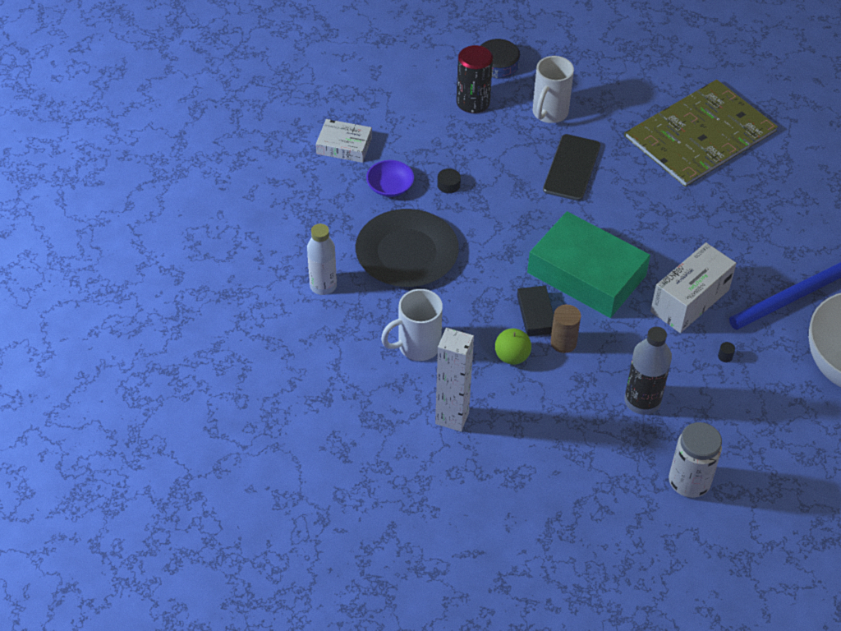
- the box at <344, 140> camera distance: 2.78 m
- pixel <511, 532>–the cap at <726, 352> distance: 0.50 m
- nearer to lens (pixel <511, 532> / the plate at <406, 247>): pixel <511, 532>
- Euclidean the box at <344, 140>–the jar at <696, 459>: 0.94 m
- distance camera to pixel <199, 364>: 2.49 m
- distance from camera to pixel <728, 145>: 2.81 m
- how much farther pixel <360, 99> is than the cap at <726, 352>: 0.41 m
- the jar at <696, 459> z-depth: 2.25 m
